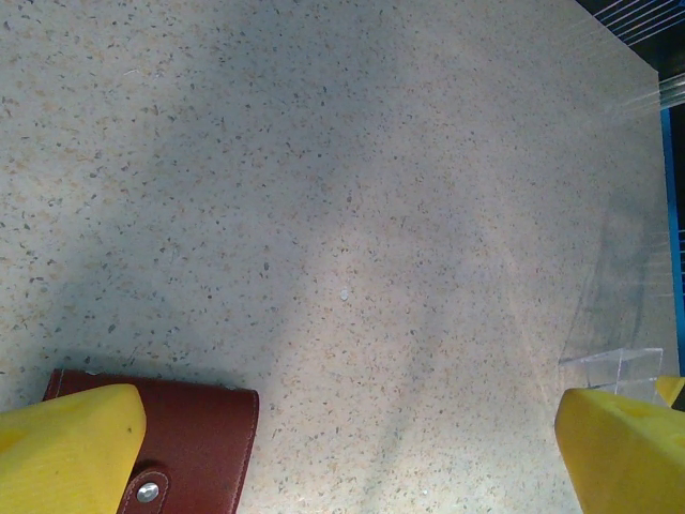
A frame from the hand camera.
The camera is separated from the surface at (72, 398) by 8.3 centimetres.
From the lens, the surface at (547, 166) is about 48.0 centimetres away.
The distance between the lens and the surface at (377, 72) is 34.3 centimetres.
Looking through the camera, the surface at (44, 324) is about 20.3 centimetres away.
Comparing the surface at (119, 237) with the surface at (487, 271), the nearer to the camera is the surface at (119, 237).
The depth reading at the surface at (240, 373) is 25.6 centimetres.
